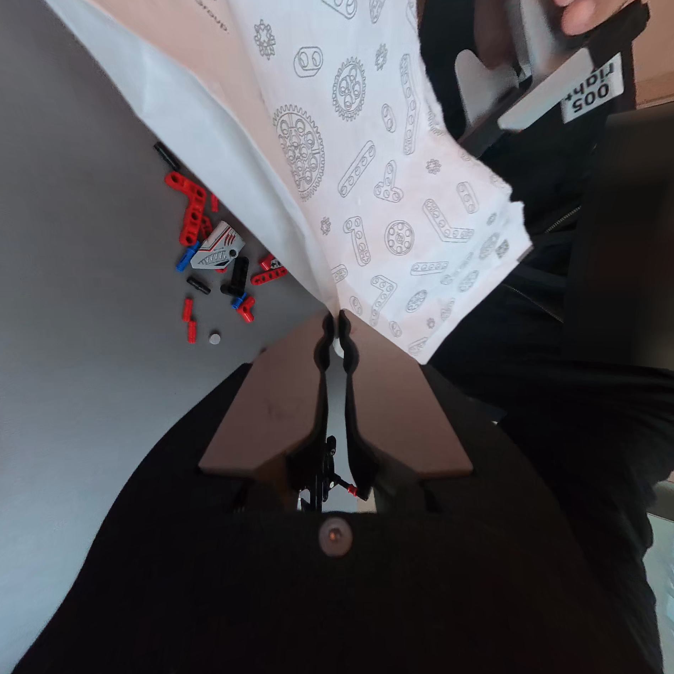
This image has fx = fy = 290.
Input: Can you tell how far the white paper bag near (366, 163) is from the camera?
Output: Looks like 140 mm.
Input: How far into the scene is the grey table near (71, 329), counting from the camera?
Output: Depth: 150 mm.
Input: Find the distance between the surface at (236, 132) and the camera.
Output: Roughly 86 mm.
